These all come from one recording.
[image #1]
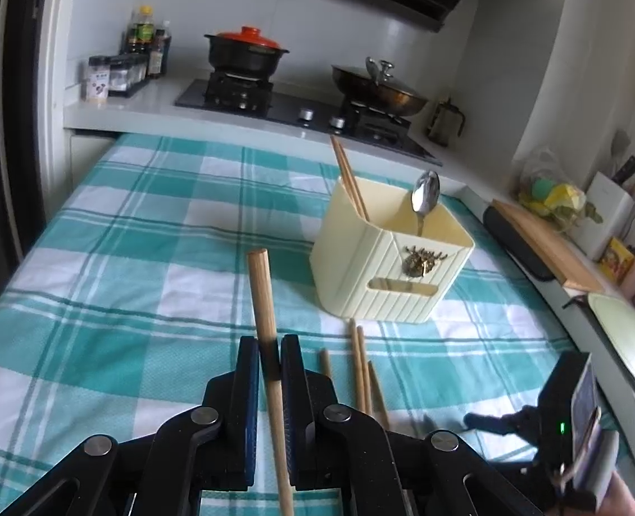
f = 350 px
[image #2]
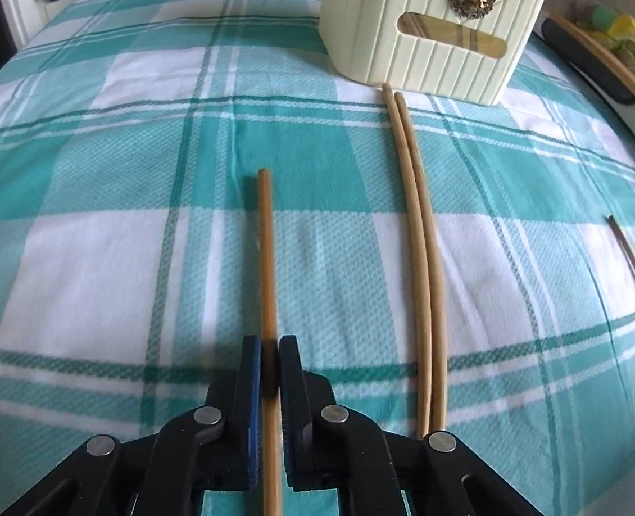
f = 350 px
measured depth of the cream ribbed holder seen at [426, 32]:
20.2 cm
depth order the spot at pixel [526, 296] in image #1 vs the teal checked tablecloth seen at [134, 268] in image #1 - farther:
The spot at pixel [526, 296] in image #1
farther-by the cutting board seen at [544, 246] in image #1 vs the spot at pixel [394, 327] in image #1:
23.4 cm
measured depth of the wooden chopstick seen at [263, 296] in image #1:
12.0 cm
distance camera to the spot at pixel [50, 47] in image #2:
24.4 cm
